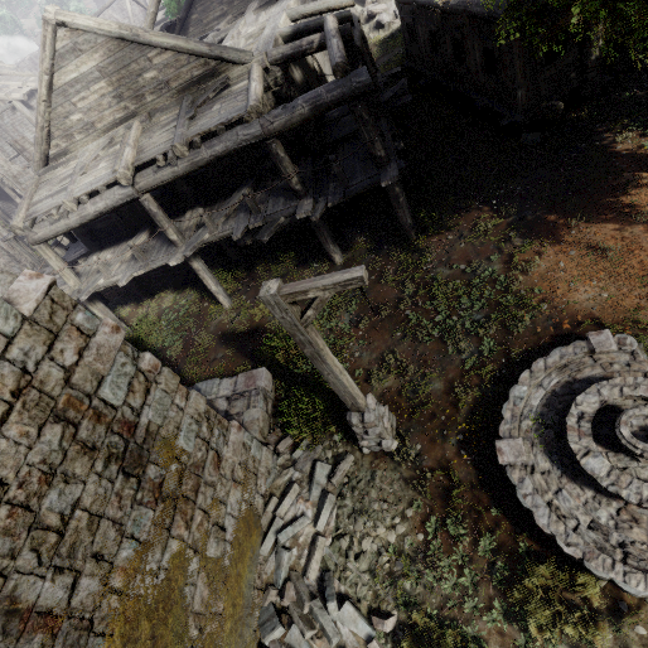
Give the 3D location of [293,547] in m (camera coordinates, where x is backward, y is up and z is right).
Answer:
(-8.13, -4.31, -0.60)

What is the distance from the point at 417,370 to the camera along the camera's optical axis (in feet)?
30.7

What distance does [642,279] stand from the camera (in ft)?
26.9

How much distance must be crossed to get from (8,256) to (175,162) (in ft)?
75.9

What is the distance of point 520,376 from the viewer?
27.1 ft

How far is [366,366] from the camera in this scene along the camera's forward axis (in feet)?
33.4

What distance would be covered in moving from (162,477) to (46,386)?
7.39 ft

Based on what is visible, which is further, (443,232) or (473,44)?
(473,44)

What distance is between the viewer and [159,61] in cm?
1086

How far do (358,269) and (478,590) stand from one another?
5.52 meters

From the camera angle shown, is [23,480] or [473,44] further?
[473,44]

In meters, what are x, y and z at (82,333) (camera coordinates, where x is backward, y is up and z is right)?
(-5.55, -0.12, -3.31)

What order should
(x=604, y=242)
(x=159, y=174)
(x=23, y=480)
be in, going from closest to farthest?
(x=23, y=480), (x=604, y=242), (x=159, y=174)

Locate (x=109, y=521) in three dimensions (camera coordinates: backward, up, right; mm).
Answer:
(-5335, -2506, -2748)

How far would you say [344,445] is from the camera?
921 centimetres

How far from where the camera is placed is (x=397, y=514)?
25.9ft

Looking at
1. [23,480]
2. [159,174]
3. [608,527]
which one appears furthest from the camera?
[159,174]

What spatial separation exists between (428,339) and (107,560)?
734 centimetres

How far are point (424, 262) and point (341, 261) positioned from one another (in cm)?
280

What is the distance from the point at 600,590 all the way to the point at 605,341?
13.0 ft

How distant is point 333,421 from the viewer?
9.61 m

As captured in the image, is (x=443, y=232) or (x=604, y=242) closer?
(x=604, y=242)

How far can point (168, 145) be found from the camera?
1076 centimetres
